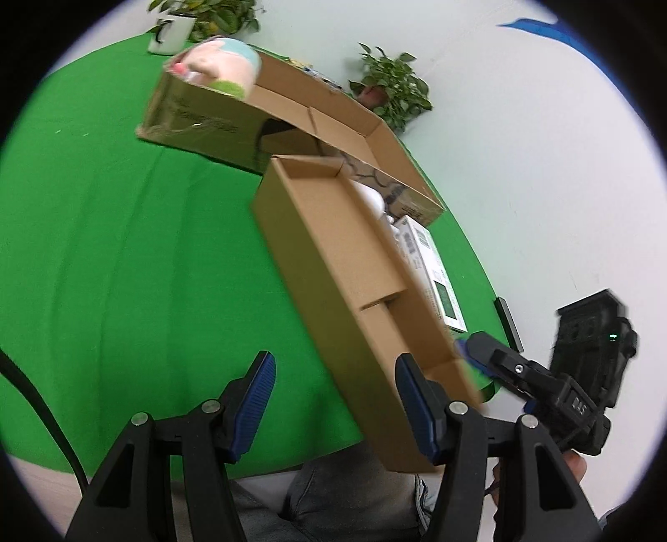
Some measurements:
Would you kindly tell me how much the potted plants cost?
I'm sorry, but the price of the plants can't be told from a photo.

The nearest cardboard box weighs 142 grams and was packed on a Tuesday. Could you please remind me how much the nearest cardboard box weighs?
142 grams

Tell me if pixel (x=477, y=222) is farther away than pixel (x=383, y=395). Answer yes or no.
Yes.

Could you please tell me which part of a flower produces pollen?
The anther, part of the stamen

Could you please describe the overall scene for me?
A wide-angle view shows a green-covered surface with open brown cardboard boxes, a soft-looking pastel item and leafy potted plants near a pale wall. Black gripper fingers with dark blue pads reach in from the bottom, and another black robotic device is on the right. Part of a person in grey trousers can be seen at the lower edge.

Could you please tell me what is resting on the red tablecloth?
The table covering is actually green, and it has open cardboard boxes and a few other items on it.

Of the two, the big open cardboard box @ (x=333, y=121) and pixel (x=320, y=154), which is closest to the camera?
Pixel (x=320, y=154).

